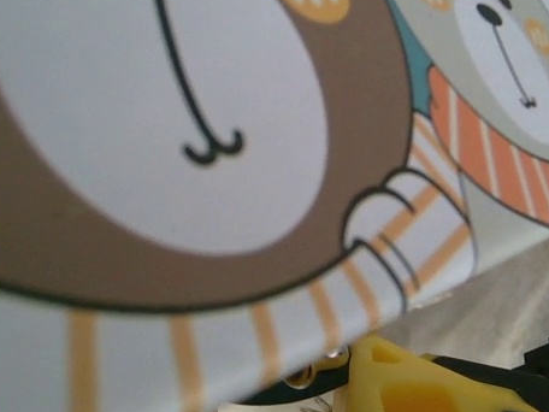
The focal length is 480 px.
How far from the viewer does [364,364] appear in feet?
0.258

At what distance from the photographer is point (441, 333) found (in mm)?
282

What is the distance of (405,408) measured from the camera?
0.073m

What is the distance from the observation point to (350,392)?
70 millimetres

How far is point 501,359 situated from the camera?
34.3cm

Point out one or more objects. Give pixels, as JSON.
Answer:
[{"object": "tiny blue-teal padlock", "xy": [287, 387]}, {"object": "colourful bear-printed tin", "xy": [136, 76]}]

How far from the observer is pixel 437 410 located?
72 millimetres

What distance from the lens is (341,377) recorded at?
79 mm

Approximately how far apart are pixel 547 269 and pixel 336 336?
1.368 feet

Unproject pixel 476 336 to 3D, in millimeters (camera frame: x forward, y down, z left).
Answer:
(314, 86, -133)

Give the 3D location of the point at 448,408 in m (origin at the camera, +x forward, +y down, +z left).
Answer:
(0.069, 0.029, -0.025)

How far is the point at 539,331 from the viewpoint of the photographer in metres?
0.395
